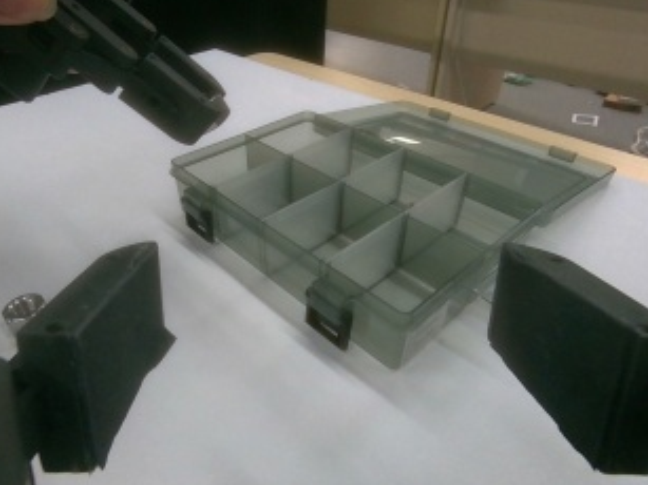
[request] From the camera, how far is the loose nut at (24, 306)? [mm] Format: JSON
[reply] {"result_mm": 231}
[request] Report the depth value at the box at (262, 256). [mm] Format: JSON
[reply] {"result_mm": 261}
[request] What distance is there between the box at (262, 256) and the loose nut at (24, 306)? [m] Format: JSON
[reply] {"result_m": 0.131}
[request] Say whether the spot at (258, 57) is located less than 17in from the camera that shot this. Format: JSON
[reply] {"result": false}
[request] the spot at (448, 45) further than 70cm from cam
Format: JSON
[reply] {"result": true}
